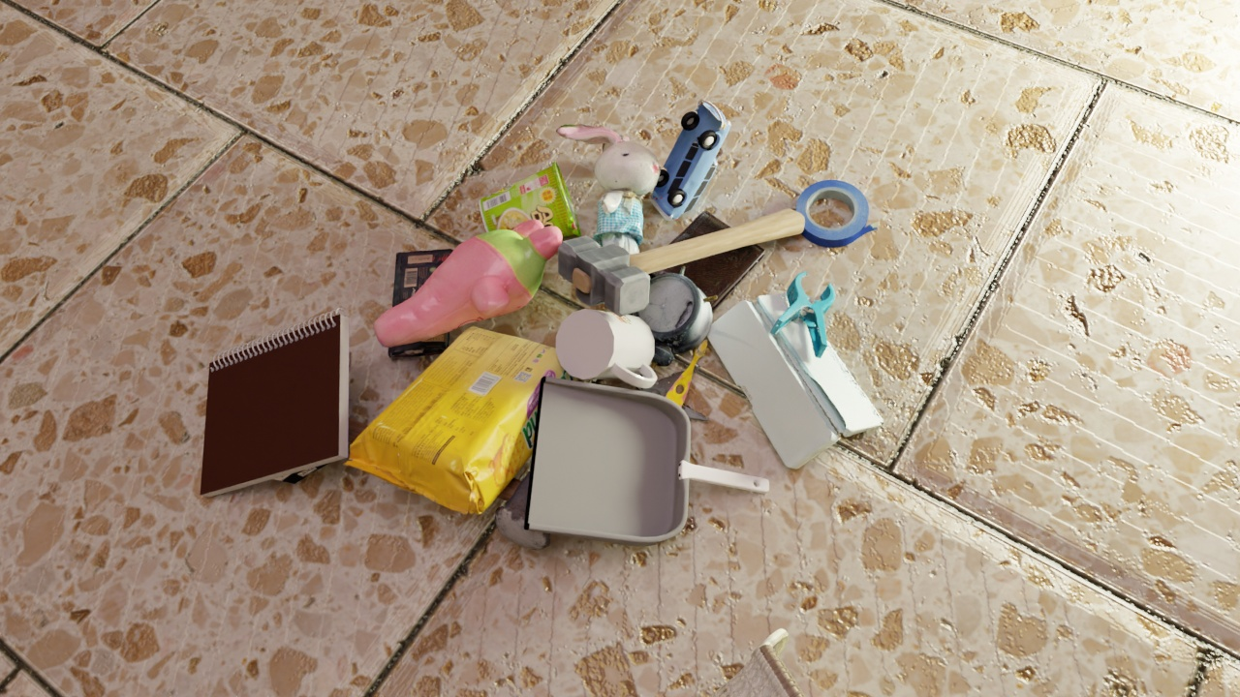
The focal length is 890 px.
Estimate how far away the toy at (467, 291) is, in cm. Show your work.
Opposite edges: (379, 341), (558, 228)
Actual size ~ 24.4 cm
Apparent size = sqrt((558 - 379)**2 + (341 - 228)**2) = 212 px
Depth = focal length * actual size / apparent size = 890 * 24.4 / 212 = 102.4 cm
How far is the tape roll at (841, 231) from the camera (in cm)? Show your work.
Opposite edges: (795, 209), (869, 209)
Actual size ~ 9.4 cm
Apparent size = 869 - 795 = 74 px
Depth = focal length * actual size / apparent size = 890 * 9.4 / 74 = 113.1 cm
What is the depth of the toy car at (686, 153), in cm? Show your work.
Opposite edges: (713, 104), (668, 219)
Actual size ~ 15.4 cm
Apparent size = sqrt((713 - 668)**2 + (219 - 104)**2) = 123 px
Depth = focal length * actual size / apparent size = 890 * 15.4 / 123 = 111.4 cm
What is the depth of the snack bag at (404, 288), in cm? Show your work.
Opposite edges: (420, 251), (418, 357)
Actual size ~ 13.2 cm
Apparent size = sqrt((420 - 418)**2 + (357 - 251)**2) = 106 px
Depth = focal length * actual size / apparent size = 890 * 13.2 / 106 = 110.8 cm
